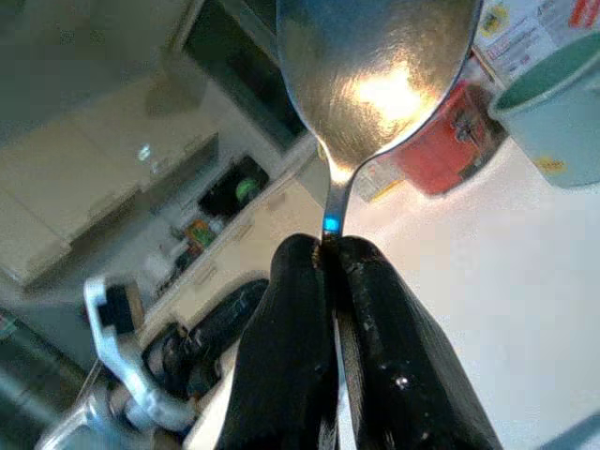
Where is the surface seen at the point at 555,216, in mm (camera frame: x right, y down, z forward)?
(187, -4, 278)

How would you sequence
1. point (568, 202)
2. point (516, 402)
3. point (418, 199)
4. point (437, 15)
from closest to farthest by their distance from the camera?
point (437, 15) < point (516, 402) < point (568, 202) < point (418, 199)

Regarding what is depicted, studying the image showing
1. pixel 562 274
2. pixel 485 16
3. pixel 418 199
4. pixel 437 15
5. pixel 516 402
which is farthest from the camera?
pixel 418 199

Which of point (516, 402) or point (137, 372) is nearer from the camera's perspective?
point (516, 402)

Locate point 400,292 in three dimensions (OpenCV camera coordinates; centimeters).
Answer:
(1.8, 1.3, 6.9)

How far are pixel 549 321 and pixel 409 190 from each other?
34.8 cm

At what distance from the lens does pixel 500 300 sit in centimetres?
25.2

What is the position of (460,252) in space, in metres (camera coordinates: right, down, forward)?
(0.140, 0.027, 0.332)

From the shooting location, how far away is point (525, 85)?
12.22 inches

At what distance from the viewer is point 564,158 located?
0.269m

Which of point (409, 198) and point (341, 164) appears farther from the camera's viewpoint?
point (409, 198)

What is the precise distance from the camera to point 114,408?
0.244m

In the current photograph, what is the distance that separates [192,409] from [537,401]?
19.5 cm

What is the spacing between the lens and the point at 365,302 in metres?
0.068

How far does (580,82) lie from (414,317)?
26.2 centimetres

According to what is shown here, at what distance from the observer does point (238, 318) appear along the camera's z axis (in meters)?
0.246

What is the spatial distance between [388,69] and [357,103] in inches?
0.47

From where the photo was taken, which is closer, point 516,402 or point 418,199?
point 516,402

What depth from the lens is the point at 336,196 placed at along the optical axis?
110mm

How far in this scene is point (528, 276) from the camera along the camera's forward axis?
9.89 inches

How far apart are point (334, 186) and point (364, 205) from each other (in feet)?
1.793

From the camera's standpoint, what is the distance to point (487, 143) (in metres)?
0.426

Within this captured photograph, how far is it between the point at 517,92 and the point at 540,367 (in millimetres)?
225
